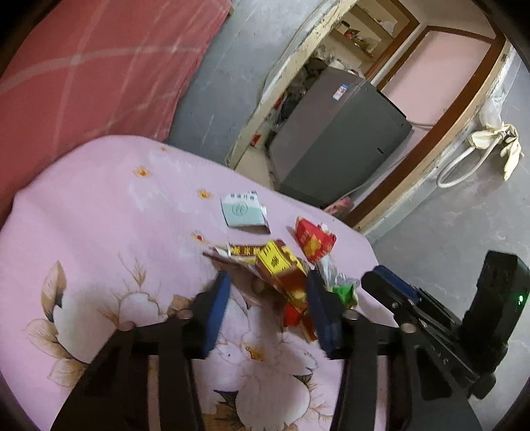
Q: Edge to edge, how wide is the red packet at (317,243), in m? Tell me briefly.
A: The breadth of the red packet at (317,243) is about 0.04m.
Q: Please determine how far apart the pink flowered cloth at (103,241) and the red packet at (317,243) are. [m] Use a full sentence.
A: The pink flowered cloth at (103,241) and the red packet at (317,243) sit about 0.19m from each other.
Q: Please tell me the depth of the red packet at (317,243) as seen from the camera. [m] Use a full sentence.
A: Relative to the camera, the red packet at (317,243) sits at a depth of 0.20m.
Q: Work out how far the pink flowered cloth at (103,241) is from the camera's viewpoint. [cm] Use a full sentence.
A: The camera sees the pink flowered cloth at (103,241) at a depth of 10cm.
